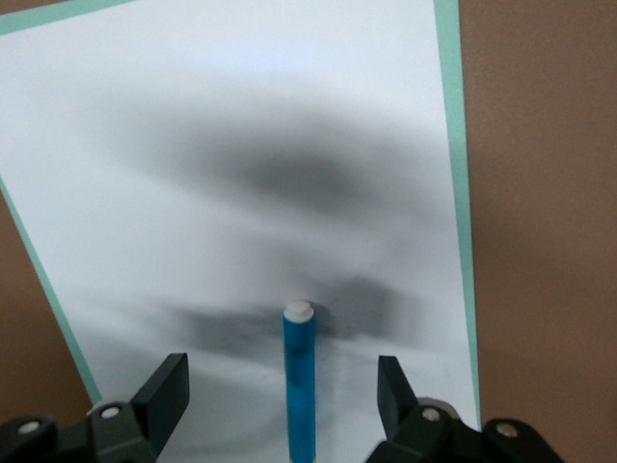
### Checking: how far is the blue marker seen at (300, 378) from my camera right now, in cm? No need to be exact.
The camera is separated from the blue marker seen at (300, 378) by 19 cm.

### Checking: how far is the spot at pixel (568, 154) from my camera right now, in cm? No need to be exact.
The camera is separated from the spot at pixel (568, 154) by 17 cm.

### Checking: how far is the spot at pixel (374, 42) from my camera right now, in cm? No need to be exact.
The camera is separated from the spot at pixel (374, 42) by 16 cm.

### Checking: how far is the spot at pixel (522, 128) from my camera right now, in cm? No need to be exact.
The camera is separated from the spot at pixel (522, 128) by 17 cm.

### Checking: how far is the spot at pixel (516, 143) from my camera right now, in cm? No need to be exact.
The camera is separated from the spot at pixel (516, 143) by 17 cm.

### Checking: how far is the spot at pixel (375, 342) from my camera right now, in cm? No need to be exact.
The camera is separated from the spot at pixel (375, 342) by 20 cm.

